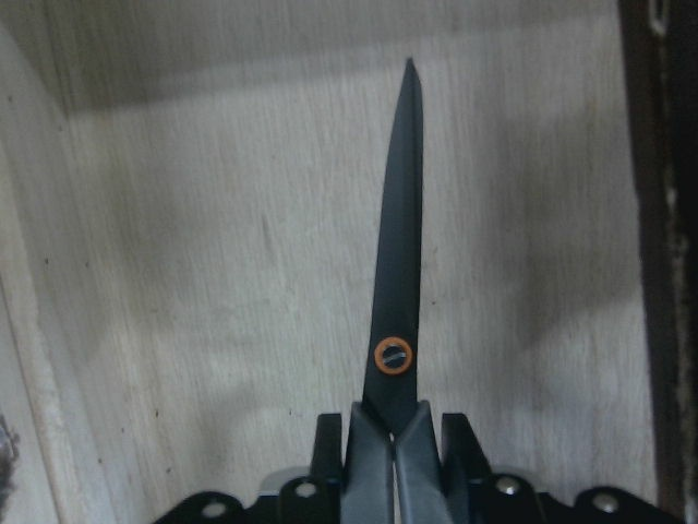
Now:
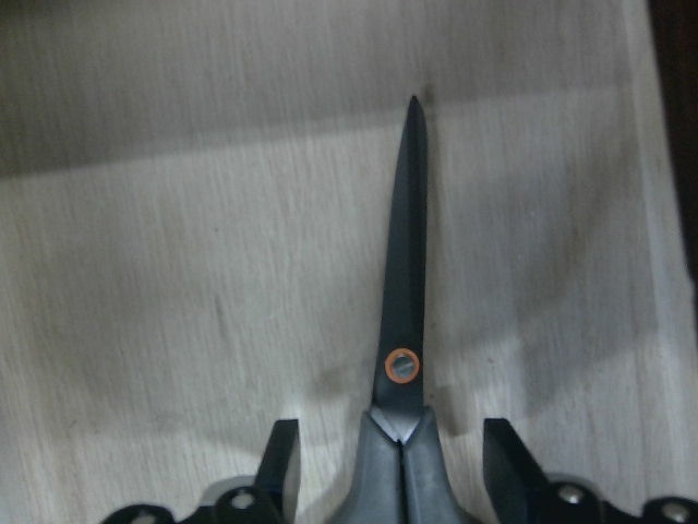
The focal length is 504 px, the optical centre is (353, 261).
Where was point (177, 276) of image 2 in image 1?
[231, 196]
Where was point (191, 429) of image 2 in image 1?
[241, 322]
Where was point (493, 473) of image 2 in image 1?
on the gripper
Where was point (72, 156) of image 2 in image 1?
[149, 93]
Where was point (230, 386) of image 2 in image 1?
[273, 290]
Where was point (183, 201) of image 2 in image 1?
[237, 132]
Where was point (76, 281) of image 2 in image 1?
[153, 197]
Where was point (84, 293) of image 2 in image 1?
[159, 207]
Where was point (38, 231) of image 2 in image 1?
[124, 155]
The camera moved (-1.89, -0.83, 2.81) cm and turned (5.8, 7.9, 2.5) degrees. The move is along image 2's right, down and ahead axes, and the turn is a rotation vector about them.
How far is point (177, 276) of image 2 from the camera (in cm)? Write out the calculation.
In image 1: (231, 196)
Lens distortion: small
Without the rotation = (231, 196) rotated by (-5.8, -7.9, -2.5) degrees = (154, 253)
Disparity in x = 154 − 177 = -23 px
Pixels from centre = 154 − 353 = -199 px
Depth = (focal length × move right − pixels from centre × move ahead) / disparity = (504 × (-1.89) − (-199) × 2.81) / (-23) = (-952.56 − (-559.19)) / (-23) = -393.37 / (-23) = 17.1 cm
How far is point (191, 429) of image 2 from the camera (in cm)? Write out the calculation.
In image 1: (241, 322)
Lens distortion: small
Without the rotation = (241, 322) rotated by (-5.8, -7.9, -2.5) degrees = (167, 385)
Disparity in y = 385 − 429 = -44 px
Pixels from centre = 385 − 261 = 124 px
Depth = (focal length × move down − pixels from centre × move ahead) / disparity = (504 × (-0.83) − 124 × 2.81) / (-44) = (-418.32 − 348.44) / (-44) = -766.76 / (-44) = 17.4 cm
